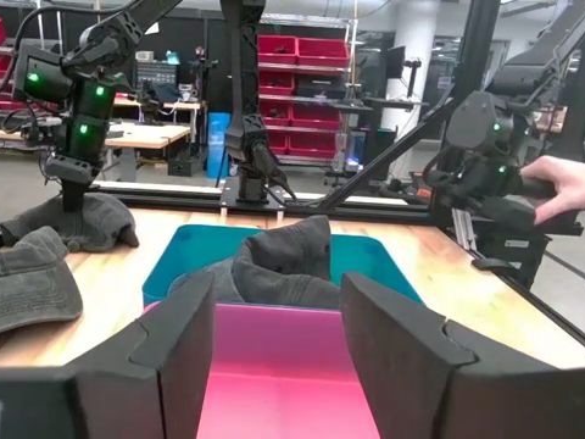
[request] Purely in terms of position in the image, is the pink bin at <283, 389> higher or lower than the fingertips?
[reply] Lower.
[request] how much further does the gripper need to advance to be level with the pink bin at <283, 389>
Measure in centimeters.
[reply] 18 centimeters.
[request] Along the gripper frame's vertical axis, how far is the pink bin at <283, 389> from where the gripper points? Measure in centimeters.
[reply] 20 centimeters down.
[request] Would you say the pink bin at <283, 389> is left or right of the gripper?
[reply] Right.
